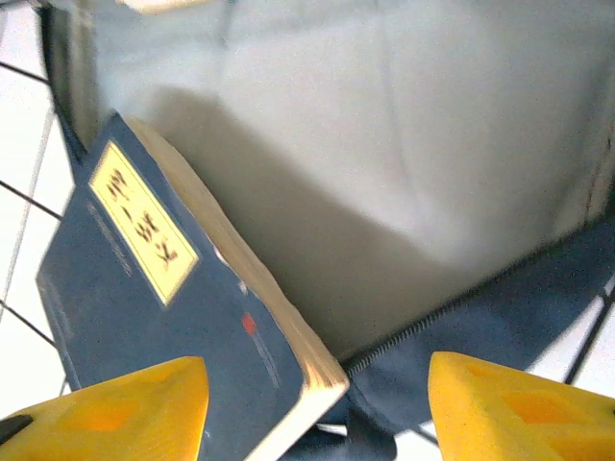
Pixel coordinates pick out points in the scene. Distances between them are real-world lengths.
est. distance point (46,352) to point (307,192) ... 26.9 cm
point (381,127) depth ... 20.4 cm
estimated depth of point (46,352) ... 31.6 cm
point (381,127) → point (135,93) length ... 18.7 cm
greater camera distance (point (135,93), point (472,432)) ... point (135,93)
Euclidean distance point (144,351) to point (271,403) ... 7.7 cm
